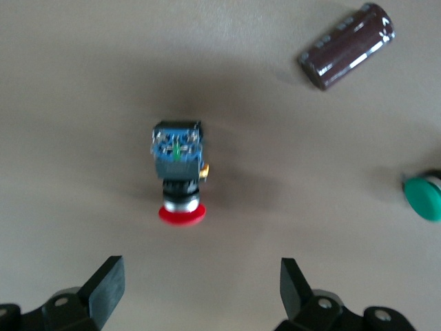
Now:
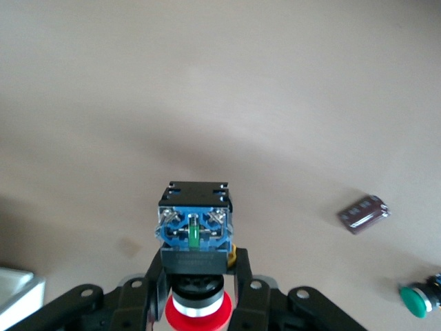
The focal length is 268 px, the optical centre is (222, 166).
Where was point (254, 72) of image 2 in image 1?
out of view
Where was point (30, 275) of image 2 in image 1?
out of view
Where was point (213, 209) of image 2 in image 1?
moved
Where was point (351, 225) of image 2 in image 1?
[320, 72]
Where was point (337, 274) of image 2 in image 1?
[303, 170]
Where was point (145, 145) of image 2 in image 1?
out of view
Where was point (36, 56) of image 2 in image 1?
out of view
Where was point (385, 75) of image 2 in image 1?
out of view
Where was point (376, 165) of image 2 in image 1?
out of view
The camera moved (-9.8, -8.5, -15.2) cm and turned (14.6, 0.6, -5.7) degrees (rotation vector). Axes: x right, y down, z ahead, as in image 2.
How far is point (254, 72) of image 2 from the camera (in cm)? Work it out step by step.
Match in image 1: out of view, so can't triangulate
Depth by eye ≈ 32.9 cm
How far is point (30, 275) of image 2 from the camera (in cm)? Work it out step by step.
Match in image 1: out of view, so can't triangulate
Depth by eye ≈ 37.4 cm
